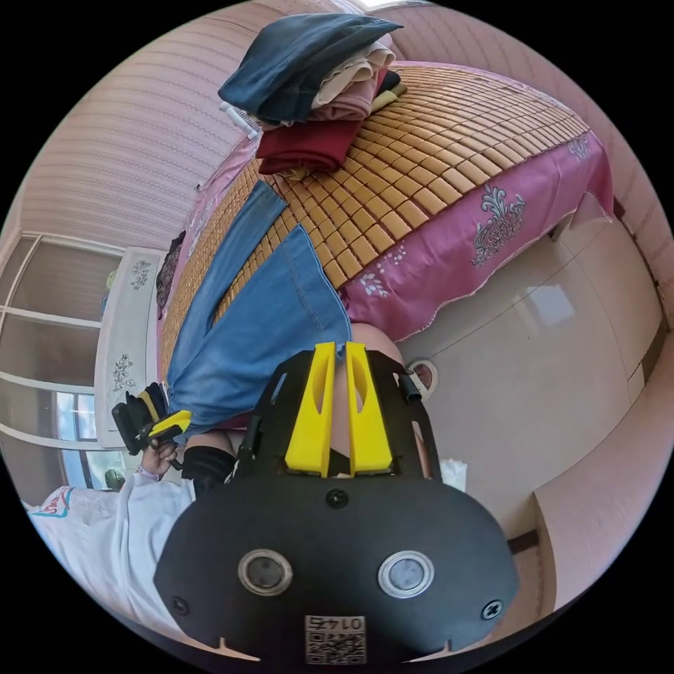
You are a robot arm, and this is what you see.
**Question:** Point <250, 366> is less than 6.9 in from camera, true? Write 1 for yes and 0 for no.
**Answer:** 0

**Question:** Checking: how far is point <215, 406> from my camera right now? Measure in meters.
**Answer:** 0.538

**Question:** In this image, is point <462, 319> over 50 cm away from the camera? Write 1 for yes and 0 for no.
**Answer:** 1

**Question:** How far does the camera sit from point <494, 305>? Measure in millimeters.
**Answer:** 634

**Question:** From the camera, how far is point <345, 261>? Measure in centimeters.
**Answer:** 28.5

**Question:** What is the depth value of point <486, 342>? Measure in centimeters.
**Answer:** 64.7

